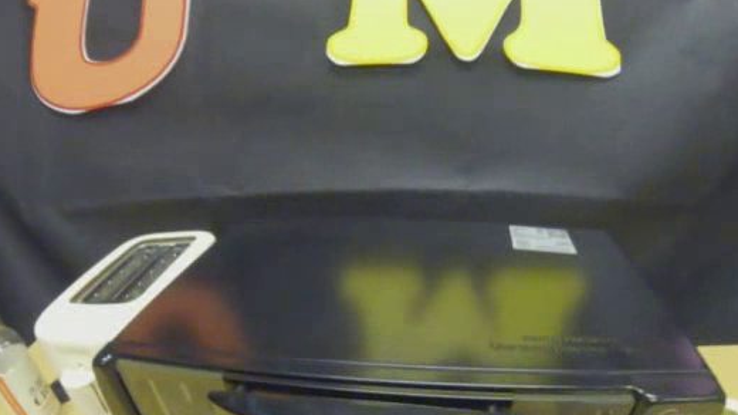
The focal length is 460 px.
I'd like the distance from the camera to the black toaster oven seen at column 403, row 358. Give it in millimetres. The depth is 202 millimetres.
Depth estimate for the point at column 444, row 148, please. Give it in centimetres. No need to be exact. About 53 centimetres.
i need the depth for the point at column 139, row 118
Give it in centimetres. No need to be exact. Around 54 centimetres.
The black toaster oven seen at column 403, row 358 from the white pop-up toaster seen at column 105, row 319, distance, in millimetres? About 259 millimetres.
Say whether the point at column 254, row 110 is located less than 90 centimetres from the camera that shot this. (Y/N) Y
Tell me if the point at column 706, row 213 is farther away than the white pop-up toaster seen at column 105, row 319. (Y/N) Y
